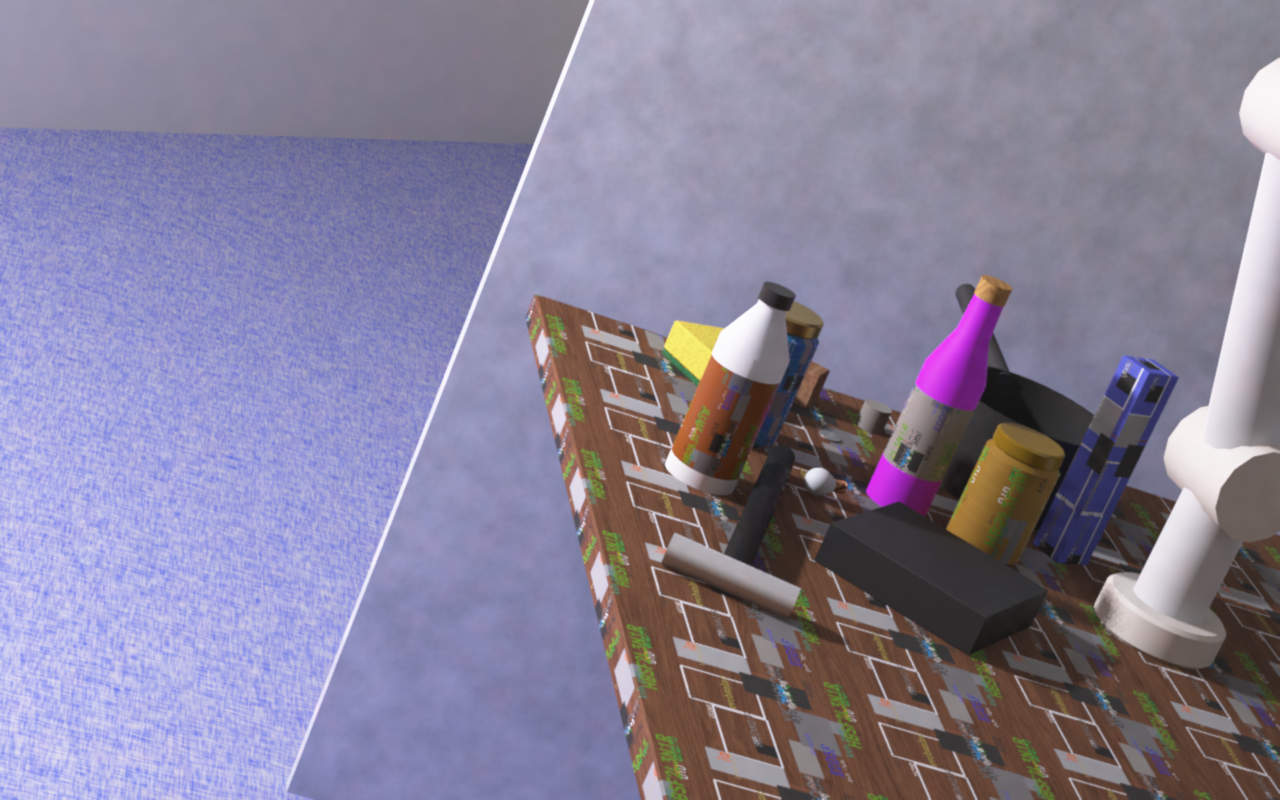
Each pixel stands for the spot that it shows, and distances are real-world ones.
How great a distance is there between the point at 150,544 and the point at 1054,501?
4.763 ft

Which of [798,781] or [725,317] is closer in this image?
[798,781]

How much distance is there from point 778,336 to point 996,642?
31.9 cm

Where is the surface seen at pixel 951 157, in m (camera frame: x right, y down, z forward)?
(0.337, -0.262, 2.830)

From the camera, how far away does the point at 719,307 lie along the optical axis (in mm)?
2864

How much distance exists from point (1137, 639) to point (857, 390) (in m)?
0.675

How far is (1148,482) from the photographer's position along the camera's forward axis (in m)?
3.016

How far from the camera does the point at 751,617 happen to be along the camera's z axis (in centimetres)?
206.2

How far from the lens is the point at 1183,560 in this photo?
2315 mm

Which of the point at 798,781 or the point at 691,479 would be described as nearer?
the point at 798,781

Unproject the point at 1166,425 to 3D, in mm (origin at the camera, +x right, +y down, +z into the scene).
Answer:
(602, 29, 2990)

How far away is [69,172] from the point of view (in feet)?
15.377

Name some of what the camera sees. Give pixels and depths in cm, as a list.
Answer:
- jar (1007, 491): 235.3 cm
- box (1105, 460): 242.2 cm

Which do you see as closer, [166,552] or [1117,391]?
[1117,391]

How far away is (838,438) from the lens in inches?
100.06

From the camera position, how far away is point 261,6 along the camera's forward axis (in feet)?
16.859

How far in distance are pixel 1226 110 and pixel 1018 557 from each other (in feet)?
2.333

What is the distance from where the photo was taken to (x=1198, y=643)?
7.597ft
